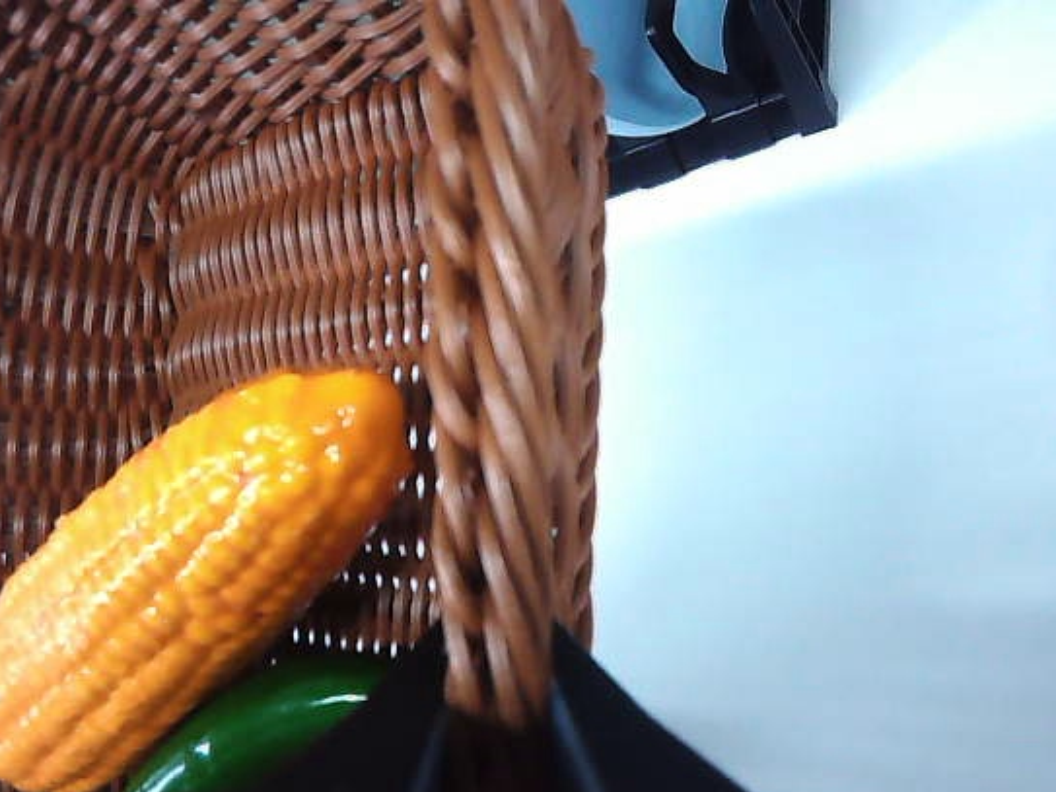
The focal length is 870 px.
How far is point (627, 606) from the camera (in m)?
0.365
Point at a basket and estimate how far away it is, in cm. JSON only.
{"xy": [94, 255], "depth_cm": 23.9}
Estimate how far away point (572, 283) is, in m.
0.120
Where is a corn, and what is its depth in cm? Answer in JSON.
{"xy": [179, 573], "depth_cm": 15.3}
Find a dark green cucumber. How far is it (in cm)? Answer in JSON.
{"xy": [249, 726], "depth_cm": 16.0}
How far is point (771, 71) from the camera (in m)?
0.405
